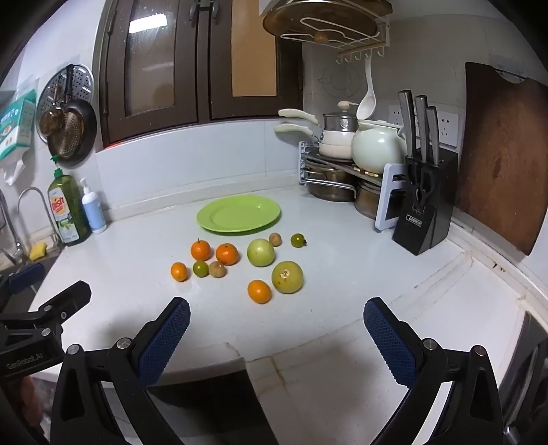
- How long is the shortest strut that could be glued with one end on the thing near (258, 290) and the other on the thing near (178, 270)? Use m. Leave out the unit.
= 0.12
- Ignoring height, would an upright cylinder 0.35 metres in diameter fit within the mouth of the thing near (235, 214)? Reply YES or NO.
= NO
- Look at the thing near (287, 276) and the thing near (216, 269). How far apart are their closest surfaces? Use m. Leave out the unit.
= 0.09
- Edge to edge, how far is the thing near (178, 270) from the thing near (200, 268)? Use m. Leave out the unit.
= 0.01
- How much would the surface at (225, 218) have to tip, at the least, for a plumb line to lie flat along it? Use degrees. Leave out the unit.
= 87
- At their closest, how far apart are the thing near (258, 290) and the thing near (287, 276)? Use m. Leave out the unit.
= 0.01
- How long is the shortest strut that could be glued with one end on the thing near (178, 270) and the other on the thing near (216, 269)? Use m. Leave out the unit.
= 0.04
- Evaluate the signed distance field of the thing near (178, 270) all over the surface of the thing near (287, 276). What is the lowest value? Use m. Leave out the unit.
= 0.15
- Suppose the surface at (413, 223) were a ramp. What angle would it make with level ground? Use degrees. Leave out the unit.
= 82
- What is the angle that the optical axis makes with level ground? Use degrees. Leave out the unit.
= 28
